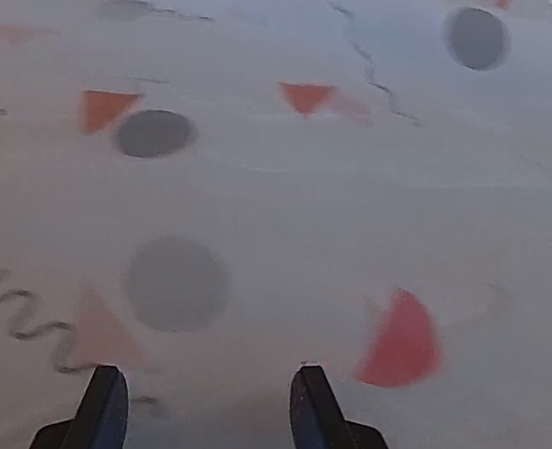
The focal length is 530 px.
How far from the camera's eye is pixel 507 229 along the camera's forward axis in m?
0.193

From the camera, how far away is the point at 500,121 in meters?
0.232

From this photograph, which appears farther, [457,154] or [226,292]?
[457,154]

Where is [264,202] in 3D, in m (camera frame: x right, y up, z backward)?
(-0.004, 0.008, -0.180)

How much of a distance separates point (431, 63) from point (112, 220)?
6.57 inches

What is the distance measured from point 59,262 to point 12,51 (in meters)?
0.128

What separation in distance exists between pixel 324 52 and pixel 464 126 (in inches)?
2.96

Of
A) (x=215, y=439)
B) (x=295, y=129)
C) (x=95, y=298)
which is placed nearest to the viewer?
(x=215, y=439)

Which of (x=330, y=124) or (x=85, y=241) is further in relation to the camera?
(x=330, y=124)

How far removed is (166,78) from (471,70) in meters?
0.143

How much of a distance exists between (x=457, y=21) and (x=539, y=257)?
0.118 meters

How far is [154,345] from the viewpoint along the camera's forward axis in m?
0.140

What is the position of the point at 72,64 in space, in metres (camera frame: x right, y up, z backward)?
(-0.089, 0.072, -0.215)

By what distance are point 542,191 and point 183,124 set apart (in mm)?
155

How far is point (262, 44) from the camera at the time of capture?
24.6 centimetres

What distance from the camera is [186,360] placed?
138 millimetres

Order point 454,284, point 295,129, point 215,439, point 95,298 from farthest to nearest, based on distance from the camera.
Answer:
1. point 295,129
2. point 454,284
3. point 95,298
4. point 215,439

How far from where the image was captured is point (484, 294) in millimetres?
171

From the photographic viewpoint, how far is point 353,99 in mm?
228

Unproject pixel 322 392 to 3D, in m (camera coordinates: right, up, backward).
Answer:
(0.010, -0.035, -0.106)

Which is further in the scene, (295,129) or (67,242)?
(295,129)

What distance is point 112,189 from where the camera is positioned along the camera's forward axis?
173mm

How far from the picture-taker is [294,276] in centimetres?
16.3
